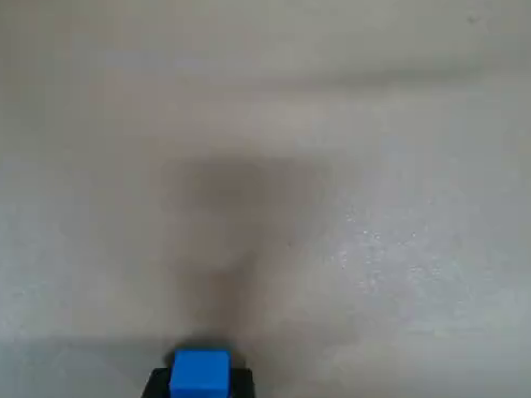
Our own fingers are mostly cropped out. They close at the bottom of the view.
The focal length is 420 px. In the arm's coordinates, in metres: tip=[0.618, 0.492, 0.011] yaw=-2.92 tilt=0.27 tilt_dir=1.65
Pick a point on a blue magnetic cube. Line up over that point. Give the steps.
Blue magnetic cube: at (201, 374)
Spot straight below the gripper: (205, 386)
Error right in the picture ≈ 0.001 m
Error up in the picture ≈ 0.016 m
Picture right, in the arm's axes = (cos(yaw), sin(yaw)) = (cos(-2.92), sin(-2.92)) = (-0.976, -0.220)
Picture up, in the arm's axes = (-sin(yaw), cos(yaw)) = (0.220, -0.976)
Move = error right × picture right + error up × picture up = 0.001 × (-0.976, -0.220) + 0.016 × (0.220, -0.976) = (0.003, -0.016) m
Target = tip + move = (0.618, 0.492) + (0.003, -0.016) = (0.621, 0.476) m
Length of the move = √(0.003² + (-0.016)²) = 0.016 m
Lined up before moving (within 0.02 m)? 0.016 < 0.02, so yes
